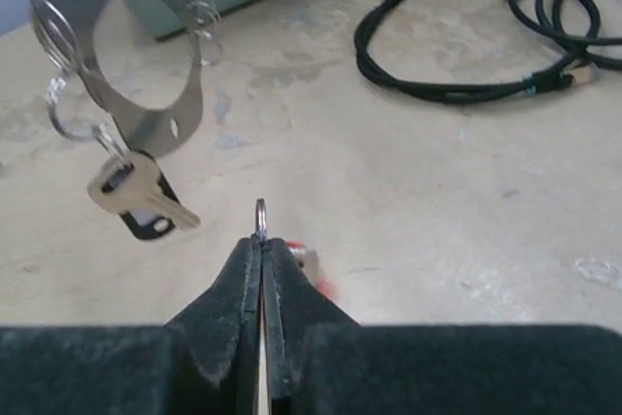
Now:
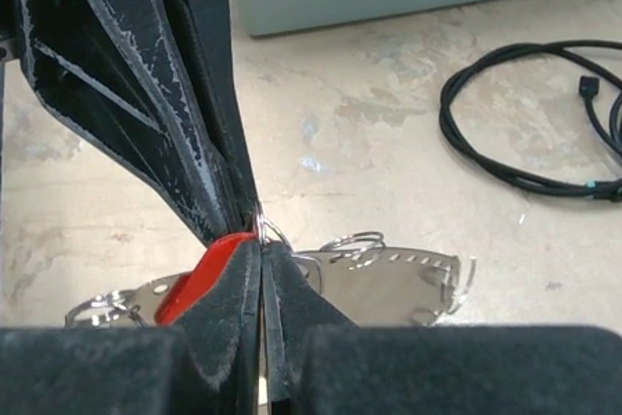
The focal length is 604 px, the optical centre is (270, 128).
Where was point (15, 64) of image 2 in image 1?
out of view
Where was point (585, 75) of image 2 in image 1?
out of view
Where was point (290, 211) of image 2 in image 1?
[207, 194]
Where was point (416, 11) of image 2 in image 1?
out of view
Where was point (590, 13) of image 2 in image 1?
out of view
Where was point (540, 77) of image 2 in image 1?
out of view
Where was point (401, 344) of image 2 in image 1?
on the gripper
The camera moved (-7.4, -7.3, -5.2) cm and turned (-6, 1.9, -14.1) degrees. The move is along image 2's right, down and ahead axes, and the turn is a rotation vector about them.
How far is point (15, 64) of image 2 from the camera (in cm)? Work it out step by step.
Same point in image 1: out of view, so can't triangulate
Depth by eye ≈ 59.3 cm
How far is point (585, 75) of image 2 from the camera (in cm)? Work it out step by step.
Same point in image 1: out of view, so can't triangulate
Depth by eye ≈ 51.1 cm
